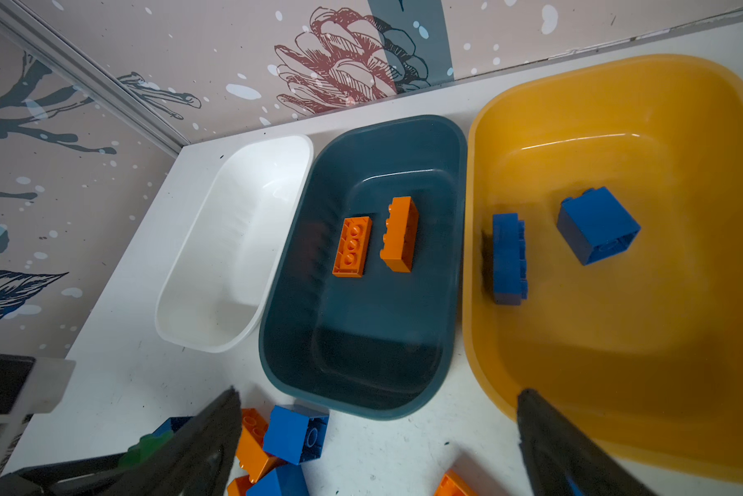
### Viewing this photo upside down, on which side of the small blue lego seen at column 599, row 228 does the short blue brick seen at column 296, row 431 appear: left or right?
Right

### Suppose the short blue brick seen at column 296, row 431 gets carried past the small blue lego seen at column 599, row 228 to its far side. Would it go right or left across the image?
Right

### After exchanging the two side halves of this picture, would the right half contain the yellow container seen at column 640, row 338?
No

